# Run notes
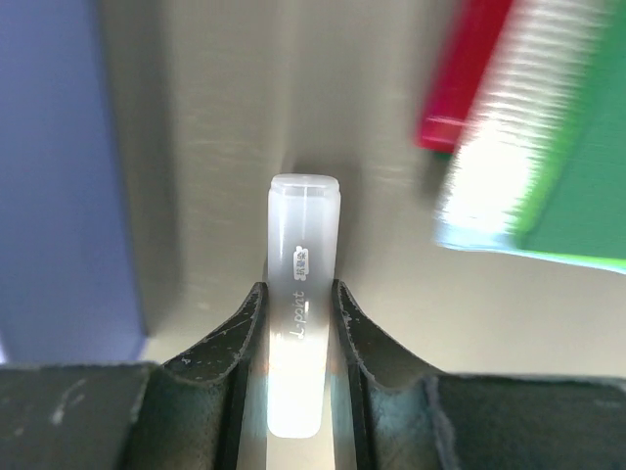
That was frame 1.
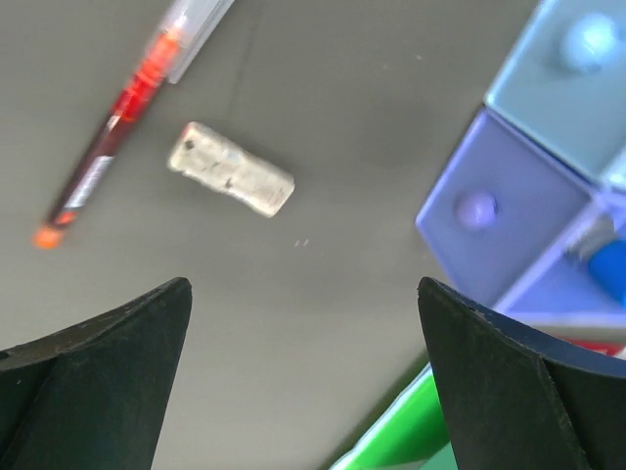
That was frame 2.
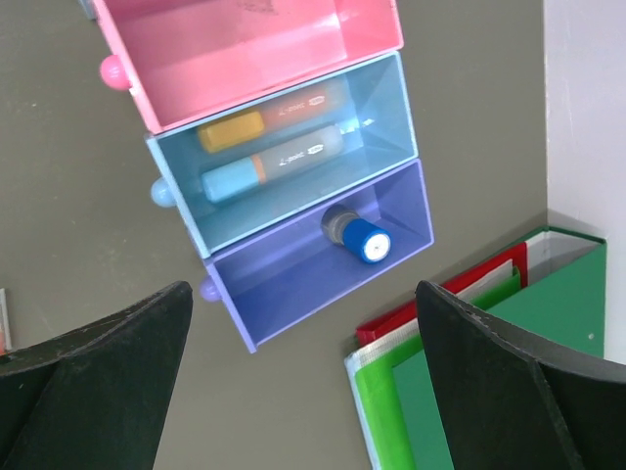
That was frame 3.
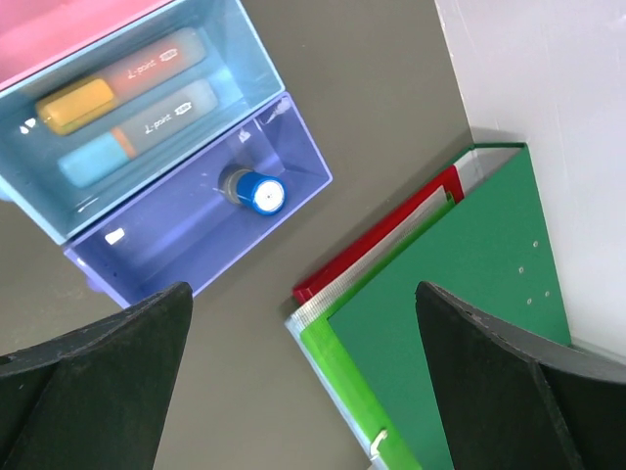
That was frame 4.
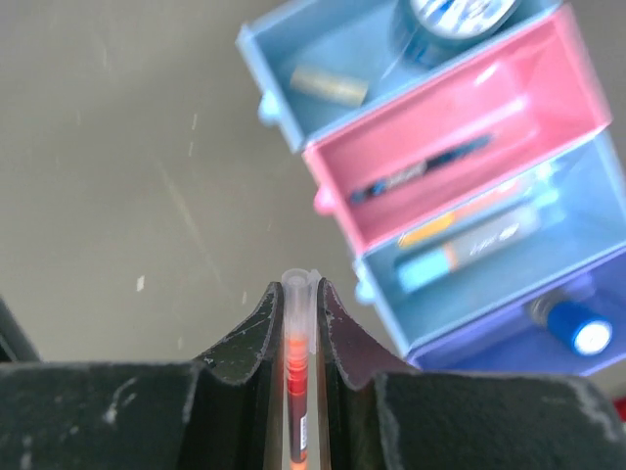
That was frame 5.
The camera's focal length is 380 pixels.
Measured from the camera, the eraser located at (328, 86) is 10.7 inches away.
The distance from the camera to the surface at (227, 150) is 11.9 inches.
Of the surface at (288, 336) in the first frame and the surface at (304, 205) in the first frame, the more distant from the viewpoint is the surface at (304, 205) in the first frame.
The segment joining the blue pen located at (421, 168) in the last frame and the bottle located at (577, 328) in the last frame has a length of 6.1 inches.
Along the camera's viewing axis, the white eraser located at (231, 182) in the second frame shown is 6.7 inches out.
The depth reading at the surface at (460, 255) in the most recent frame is 11.6 inches.
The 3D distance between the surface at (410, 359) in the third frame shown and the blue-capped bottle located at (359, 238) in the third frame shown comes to 5.3 inches.
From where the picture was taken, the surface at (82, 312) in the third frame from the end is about 10.9 inches away.
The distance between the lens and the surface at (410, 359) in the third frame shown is 13.6 inches.
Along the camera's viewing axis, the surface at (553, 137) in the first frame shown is 4.2 inches out.
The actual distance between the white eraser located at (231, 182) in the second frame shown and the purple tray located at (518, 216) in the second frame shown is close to 4.9 inches.
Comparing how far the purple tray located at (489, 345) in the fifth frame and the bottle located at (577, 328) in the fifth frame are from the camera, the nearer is the bottle.
